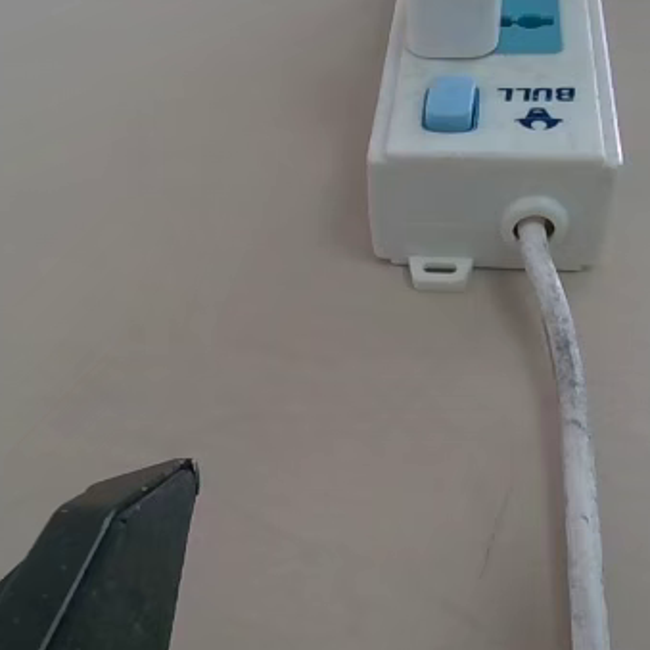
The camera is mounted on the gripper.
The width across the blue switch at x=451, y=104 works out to 1.2 centimetres.
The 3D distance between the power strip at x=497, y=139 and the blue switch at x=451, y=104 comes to 1.3 centimetres.
